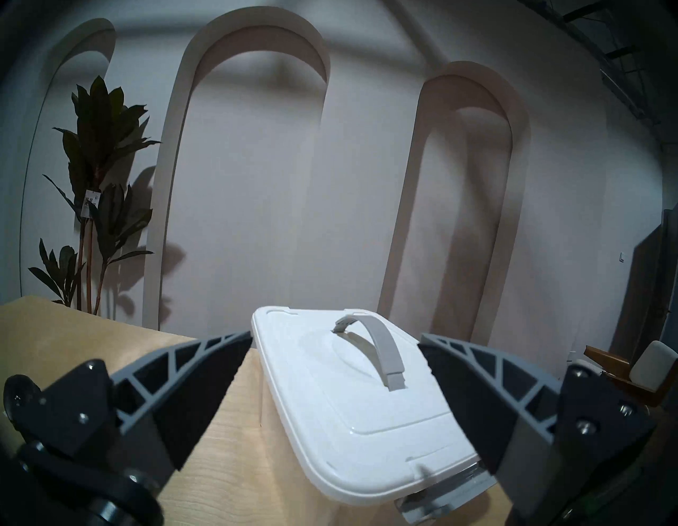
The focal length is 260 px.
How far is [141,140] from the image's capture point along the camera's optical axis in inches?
41.18

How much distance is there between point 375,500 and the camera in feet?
0.422

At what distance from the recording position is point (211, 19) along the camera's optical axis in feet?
3.659

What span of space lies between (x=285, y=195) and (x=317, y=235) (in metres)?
0.331

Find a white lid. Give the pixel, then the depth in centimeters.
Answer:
[352,389], 22.5 centimeters

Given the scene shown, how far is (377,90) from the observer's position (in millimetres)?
1280

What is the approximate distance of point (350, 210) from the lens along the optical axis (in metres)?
1.359

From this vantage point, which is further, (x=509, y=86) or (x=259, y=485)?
(x=509, y=86)

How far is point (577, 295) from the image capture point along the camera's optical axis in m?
1.607

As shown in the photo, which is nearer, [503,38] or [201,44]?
[201,44]

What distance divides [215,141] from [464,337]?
2.046 m

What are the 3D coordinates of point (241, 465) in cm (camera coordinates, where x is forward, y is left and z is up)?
(28.8, 11.8, -25.7)

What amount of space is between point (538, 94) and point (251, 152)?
1.861 metres

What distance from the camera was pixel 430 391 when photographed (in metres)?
0.243

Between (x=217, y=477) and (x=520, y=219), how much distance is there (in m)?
1.826

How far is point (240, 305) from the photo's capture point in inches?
60.70

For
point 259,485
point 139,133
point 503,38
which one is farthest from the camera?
point 503,38

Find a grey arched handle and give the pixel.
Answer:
(381, 349)

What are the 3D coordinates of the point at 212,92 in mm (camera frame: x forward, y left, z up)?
(1352, 713, 979)
